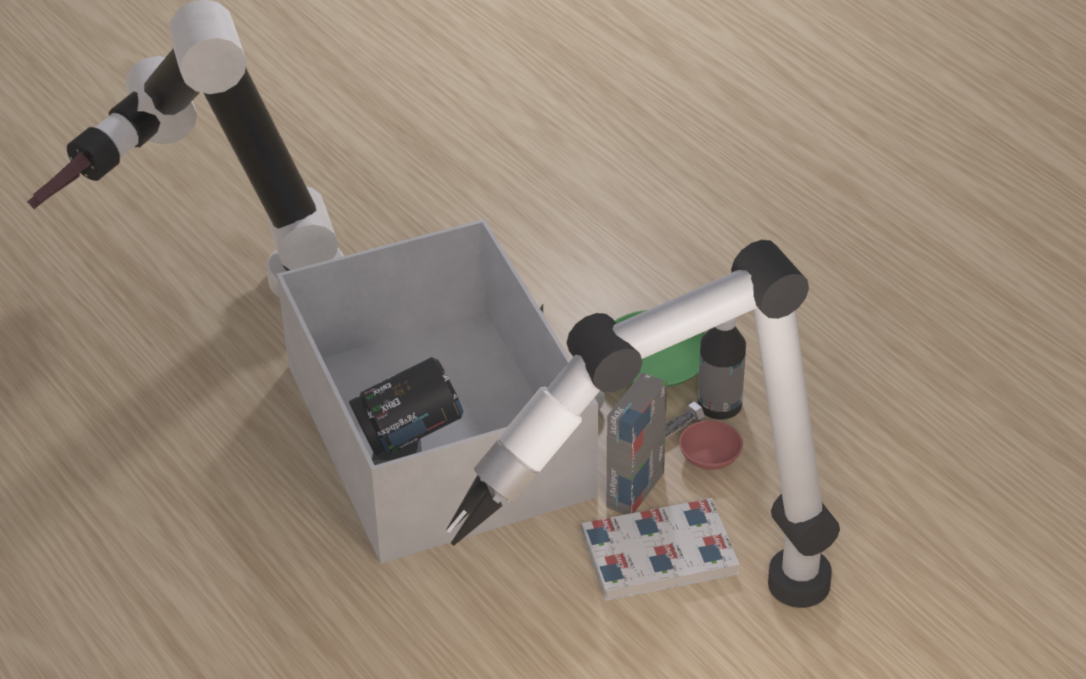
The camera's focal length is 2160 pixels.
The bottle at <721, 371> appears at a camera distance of 2.87 meters.
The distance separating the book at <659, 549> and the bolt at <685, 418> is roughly 0.24 meters.
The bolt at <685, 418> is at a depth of 2.91 meters.
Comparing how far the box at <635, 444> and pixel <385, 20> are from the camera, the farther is pixel <385, 20>.
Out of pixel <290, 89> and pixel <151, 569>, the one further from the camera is pixel <290, 89>.
